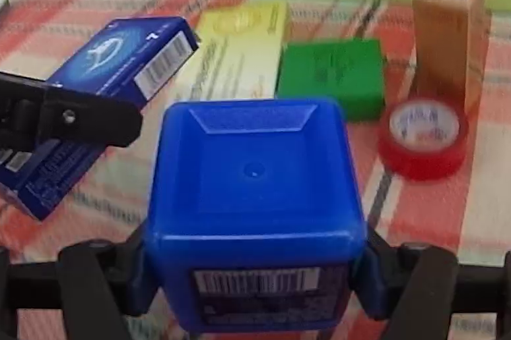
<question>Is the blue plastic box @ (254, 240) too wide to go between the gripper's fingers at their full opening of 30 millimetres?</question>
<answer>Yes.</answer>
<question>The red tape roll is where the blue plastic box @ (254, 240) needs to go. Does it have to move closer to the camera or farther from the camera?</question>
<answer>Farther.</answer>
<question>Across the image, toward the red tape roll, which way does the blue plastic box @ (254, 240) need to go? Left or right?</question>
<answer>Right.</answer>
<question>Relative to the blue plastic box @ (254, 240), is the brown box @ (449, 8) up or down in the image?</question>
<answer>Up.</answer>
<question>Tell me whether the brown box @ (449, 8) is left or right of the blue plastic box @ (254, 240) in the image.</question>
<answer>Right.</answer>
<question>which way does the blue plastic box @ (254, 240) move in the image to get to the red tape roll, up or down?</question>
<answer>Up.</answer>
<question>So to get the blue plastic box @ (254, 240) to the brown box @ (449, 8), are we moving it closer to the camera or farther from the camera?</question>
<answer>Farther.</answer>
